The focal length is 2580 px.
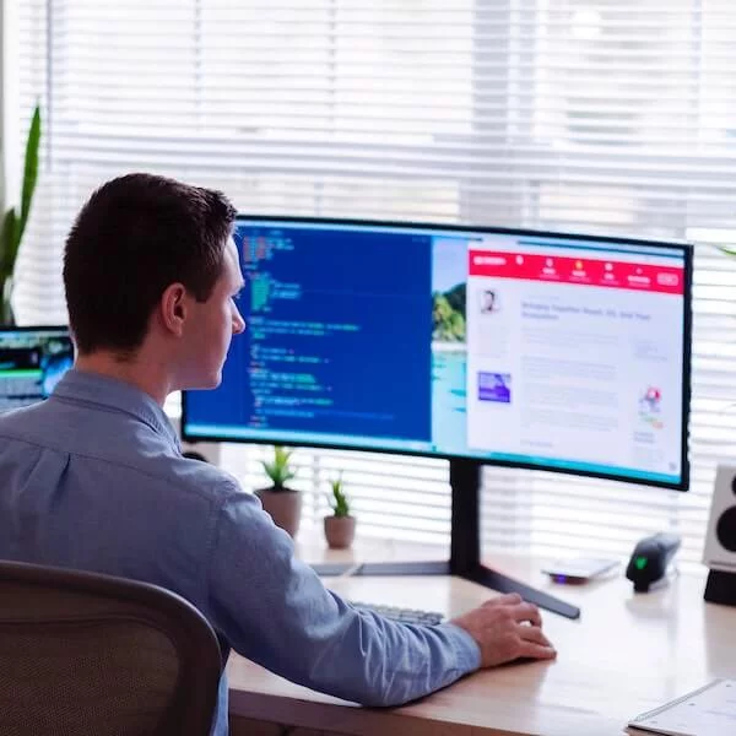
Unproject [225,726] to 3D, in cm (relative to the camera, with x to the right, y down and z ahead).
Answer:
(-17, 42, 305)

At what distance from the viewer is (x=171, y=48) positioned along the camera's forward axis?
17.9ft

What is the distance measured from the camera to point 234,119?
17.7 ft

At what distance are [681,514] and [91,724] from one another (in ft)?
8.32

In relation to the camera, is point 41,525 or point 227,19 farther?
point 227,19

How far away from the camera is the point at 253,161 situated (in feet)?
17.7

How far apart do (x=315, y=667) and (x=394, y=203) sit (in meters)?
2.32

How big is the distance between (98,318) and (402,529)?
2.36m

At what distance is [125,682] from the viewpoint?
8.15ft

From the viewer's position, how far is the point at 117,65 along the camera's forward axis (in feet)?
18.3

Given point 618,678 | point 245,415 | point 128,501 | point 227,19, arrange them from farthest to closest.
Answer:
point 227,19, point 245,415, point 618,678, point 128,501

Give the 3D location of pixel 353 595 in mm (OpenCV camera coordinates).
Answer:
(-22, 354, 4018)

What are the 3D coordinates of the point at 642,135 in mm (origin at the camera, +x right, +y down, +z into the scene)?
(512, -434, 4822)

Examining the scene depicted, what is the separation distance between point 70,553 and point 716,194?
224cm

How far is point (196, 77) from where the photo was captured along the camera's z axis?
5437mm

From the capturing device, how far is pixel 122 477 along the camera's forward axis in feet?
9.19

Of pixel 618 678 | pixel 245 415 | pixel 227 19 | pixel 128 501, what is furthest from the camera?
pixel 227 19

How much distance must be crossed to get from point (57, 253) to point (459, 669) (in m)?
2.64

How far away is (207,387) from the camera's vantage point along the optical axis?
3.23m

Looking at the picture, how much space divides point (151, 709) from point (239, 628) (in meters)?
0.40

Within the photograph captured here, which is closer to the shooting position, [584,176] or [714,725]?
[714,725]

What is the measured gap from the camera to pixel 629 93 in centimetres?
483

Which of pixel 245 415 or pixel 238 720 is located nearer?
pixel 238 720
